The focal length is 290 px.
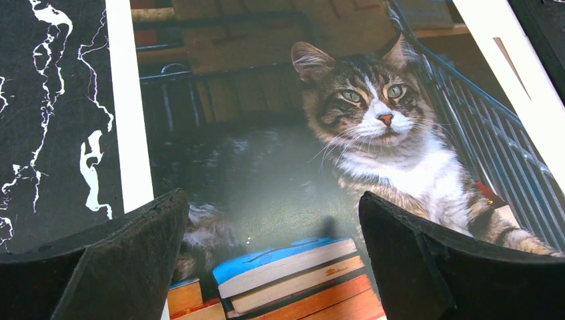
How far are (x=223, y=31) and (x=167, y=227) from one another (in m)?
0.157

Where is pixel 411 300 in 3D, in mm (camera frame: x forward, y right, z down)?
(94, 42, 46)

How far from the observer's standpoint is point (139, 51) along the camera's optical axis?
203 mm

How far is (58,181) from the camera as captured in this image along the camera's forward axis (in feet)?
0.546

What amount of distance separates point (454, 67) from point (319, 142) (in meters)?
0.132

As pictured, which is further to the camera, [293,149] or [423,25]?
[423,25]

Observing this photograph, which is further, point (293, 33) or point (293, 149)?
point (293, 33)

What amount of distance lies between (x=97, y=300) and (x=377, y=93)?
0.201 metres

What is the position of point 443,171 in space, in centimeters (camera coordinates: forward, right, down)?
(19.5, 10.9, 0.7)

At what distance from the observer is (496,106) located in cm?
22.0

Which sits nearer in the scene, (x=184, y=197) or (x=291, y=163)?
(x=184, y=197)

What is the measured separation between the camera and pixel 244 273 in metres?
0.159

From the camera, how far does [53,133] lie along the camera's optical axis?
0.578ft

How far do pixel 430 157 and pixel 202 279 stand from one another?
0.542ft

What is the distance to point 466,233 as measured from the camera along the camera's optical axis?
0.181 m

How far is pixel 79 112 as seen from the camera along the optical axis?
0.183 meters

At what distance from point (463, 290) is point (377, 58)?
19.2 centimetres

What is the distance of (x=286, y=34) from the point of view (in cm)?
22.2

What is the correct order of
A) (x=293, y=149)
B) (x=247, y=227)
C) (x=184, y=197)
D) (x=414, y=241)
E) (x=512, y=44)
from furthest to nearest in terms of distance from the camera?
(x=512, y=44) → (x=293, y=149) → (x=247, y=227) → (x=184, y=197) → (x=414, y=241)

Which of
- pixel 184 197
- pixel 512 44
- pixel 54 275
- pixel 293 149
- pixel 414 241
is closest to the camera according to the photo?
pixel 54 275

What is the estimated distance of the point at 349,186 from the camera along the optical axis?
0.184 meters

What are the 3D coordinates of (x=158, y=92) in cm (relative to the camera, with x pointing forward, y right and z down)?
(19.3, -8.4, -4.6)

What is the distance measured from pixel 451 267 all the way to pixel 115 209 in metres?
0.167
